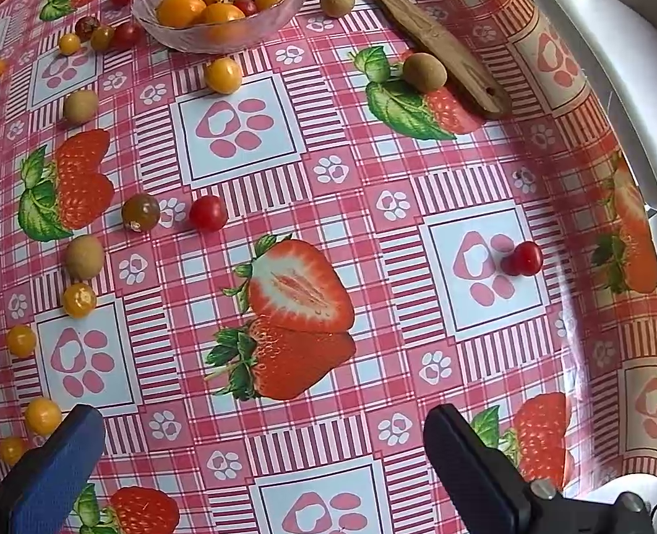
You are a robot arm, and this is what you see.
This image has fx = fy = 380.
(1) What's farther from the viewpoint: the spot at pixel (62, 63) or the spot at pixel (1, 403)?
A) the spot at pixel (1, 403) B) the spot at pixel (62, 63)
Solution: B
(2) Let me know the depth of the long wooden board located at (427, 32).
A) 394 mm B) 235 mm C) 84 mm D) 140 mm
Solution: B
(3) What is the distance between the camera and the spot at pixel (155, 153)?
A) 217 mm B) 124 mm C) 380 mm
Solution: A
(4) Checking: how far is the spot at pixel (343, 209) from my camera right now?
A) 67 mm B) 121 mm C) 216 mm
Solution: C
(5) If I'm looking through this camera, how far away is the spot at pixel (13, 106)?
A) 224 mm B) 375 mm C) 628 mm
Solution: A
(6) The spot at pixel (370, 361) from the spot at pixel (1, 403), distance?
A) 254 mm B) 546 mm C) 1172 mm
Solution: A
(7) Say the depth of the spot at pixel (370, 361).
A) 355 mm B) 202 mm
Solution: B
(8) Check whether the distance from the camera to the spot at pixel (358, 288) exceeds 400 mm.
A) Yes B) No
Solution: B
